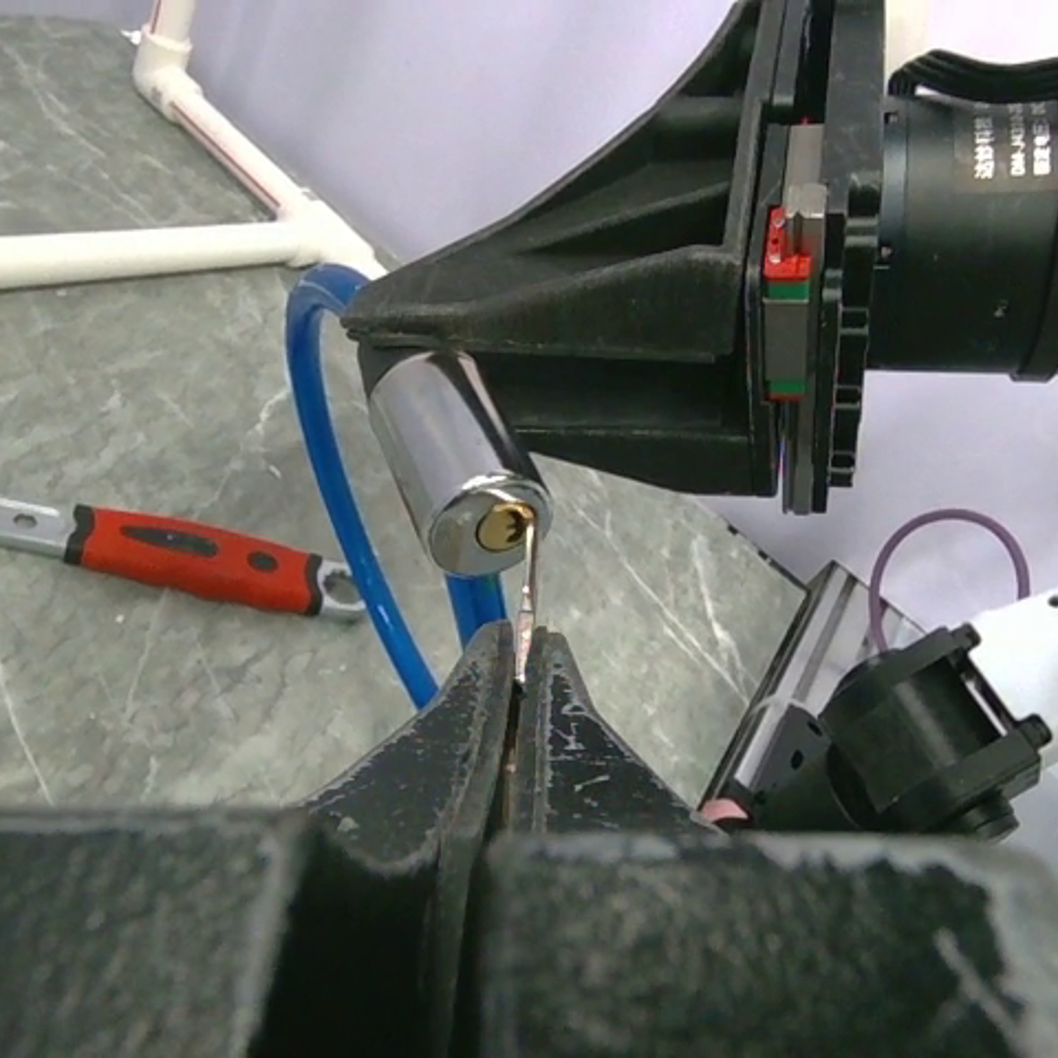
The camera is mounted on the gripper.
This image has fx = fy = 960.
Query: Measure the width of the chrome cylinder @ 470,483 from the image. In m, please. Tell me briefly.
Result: Probably around 0.023 meters.
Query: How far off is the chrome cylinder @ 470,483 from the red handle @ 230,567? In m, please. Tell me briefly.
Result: Around 0.288 meters.
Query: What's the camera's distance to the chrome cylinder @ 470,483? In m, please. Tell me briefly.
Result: 0.164 meters, roughly.
